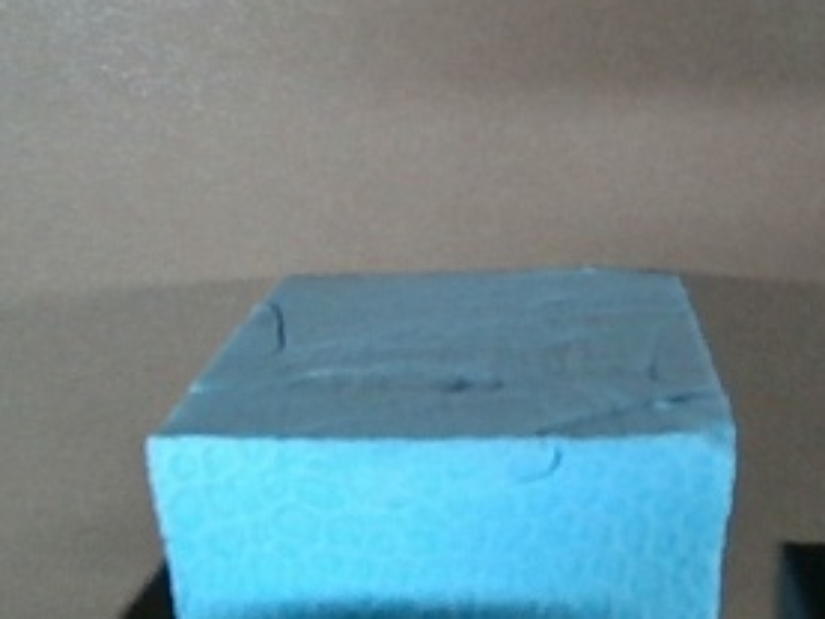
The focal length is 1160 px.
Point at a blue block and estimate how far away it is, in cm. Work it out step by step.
Location: (442, 492)
Opposite edges: (174, 583), (719, 583)
Apparent size = 719 - 174 = 545 px
True size: about 5.3 cm
Distance from the camera = focal length * true size / apparent size = 1160 * 5.3 / 545 = 11.3 cm
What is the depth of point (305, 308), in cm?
15.2
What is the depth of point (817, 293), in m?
0.171
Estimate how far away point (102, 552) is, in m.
0.176
